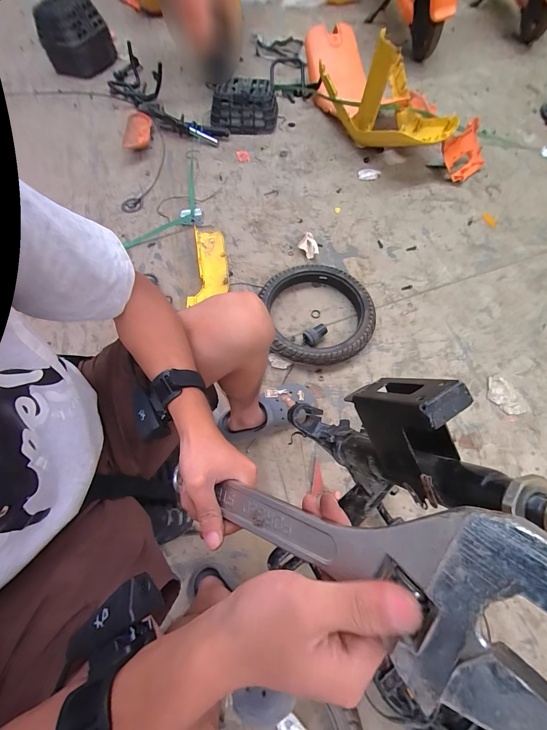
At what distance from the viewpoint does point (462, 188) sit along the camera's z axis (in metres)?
1.157

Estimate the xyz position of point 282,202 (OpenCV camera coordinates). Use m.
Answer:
(0.034, -0.630, 1.108)

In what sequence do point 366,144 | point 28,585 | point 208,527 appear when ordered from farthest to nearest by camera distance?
point 366,144, point 28,585, point 208,527

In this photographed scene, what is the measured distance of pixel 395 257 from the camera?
39.94 inches

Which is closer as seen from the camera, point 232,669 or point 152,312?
point 232,669

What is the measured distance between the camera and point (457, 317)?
0.946 meters

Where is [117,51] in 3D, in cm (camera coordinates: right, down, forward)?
(-77.5, -155.5, 141.7)

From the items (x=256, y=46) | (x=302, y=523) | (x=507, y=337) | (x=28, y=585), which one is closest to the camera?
(x=302, y=523)

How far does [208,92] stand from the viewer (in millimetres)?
1340

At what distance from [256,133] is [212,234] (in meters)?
0.552

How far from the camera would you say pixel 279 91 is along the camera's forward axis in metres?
1.253

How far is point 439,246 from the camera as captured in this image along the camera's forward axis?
104.0cm

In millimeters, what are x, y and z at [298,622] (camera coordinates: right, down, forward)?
(13, 137, 153)

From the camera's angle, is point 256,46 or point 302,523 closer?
point 302,523

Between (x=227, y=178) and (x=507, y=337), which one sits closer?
(x=507, y=337)

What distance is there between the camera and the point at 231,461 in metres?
0.286

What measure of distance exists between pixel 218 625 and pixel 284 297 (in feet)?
2.843

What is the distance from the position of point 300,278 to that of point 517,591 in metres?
0.906

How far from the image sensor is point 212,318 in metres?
0.395

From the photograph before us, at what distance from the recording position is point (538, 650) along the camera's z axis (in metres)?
0.585

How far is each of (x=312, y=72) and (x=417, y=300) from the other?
1.138 m

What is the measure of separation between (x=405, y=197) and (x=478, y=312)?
53.4 centimetres

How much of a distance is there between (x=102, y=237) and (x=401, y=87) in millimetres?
1591
